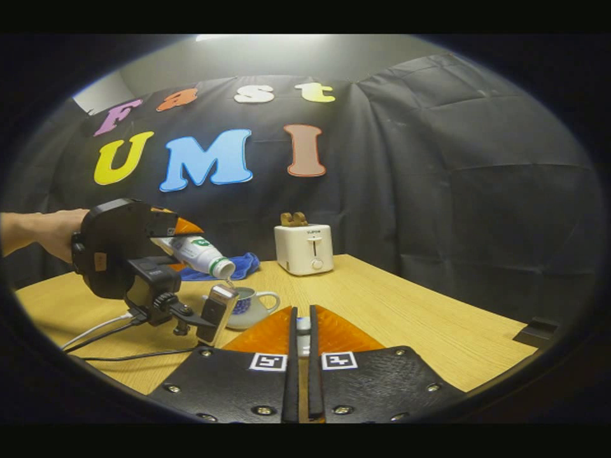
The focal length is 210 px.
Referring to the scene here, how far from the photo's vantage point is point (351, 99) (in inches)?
32.33

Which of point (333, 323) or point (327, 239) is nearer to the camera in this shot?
point (333, 323)

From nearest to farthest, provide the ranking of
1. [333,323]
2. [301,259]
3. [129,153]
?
[333,323] → [301,259] → [129,153]

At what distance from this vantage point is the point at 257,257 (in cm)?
73.5

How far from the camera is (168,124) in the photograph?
649 millimetres

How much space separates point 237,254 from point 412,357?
721 millimetres

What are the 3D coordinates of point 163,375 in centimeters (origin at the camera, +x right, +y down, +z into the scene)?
(-14.1, 16.7, 12.1)

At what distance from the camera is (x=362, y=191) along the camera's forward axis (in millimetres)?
771

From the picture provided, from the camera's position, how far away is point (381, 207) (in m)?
0.726

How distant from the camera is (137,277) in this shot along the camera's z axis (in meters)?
0.142

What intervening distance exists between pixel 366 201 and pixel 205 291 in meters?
0.638

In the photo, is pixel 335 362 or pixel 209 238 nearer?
pixel 335 362

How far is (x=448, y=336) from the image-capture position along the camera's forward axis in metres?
0.176

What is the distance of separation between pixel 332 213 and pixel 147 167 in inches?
29.88

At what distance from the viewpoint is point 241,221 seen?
708 millimetres

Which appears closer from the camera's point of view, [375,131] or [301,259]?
[301,259]

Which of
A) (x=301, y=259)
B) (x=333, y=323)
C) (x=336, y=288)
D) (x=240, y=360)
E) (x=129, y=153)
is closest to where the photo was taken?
(x=240, y=360)

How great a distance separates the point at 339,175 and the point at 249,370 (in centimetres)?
80.9

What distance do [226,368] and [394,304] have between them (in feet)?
1.031

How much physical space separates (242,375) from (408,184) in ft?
2.456

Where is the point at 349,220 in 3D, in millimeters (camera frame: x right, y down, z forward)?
(170, -40, 791)

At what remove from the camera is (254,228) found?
28.46 inches

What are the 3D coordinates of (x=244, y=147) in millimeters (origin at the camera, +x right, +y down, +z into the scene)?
(-216, -350, 699)
